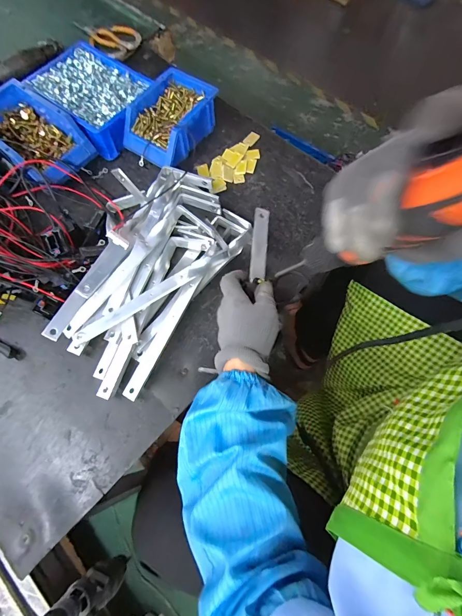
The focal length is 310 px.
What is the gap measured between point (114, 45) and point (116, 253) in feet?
1.709

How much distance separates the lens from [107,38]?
2.175ft

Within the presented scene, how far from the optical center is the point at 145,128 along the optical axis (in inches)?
20.67

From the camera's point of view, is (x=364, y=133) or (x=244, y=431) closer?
(x=244, y=431)

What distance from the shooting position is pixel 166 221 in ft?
1.502

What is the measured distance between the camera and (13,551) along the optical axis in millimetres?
349

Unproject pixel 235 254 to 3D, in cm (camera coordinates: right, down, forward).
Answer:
(0.6, -7.9, 45.5)

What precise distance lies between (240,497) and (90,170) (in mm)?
552

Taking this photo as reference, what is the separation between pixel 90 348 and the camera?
43.7 cm

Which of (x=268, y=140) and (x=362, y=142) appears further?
(x=362, y=142)

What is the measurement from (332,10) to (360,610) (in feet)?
9.057

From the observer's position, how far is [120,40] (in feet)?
2.159

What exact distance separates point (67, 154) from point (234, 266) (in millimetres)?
340

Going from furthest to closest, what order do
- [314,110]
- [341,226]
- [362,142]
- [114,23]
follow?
[314,110] > [362,142] > [114,23] > [341,226]

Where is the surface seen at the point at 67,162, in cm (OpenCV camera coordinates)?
(-27.1, -24.2, 51.5)

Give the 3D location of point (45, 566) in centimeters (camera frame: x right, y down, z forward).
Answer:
(-22.7, 31.6, 37.9)

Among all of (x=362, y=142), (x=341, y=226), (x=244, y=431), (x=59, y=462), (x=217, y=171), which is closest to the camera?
(x=341, y=226)

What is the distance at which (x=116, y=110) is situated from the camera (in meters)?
0.537

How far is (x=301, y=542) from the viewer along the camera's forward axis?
0.285 m

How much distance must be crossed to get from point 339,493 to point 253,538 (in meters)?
0.208

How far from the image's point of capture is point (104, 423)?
1.330ft

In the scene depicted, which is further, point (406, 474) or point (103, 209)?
point (103, 209)

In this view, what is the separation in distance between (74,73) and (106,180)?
21.6 cm
